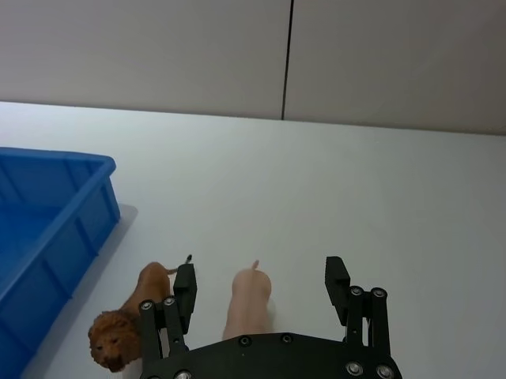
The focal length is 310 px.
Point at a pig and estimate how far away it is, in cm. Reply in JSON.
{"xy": [247, 303], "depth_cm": 22.3}
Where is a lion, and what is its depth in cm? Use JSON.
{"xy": [130, 320], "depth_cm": 18.3}
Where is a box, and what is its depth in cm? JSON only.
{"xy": [47, 229], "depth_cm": 23.5}
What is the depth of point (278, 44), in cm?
47.5
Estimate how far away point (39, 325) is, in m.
0.230
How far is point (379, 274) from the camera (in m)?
0.294
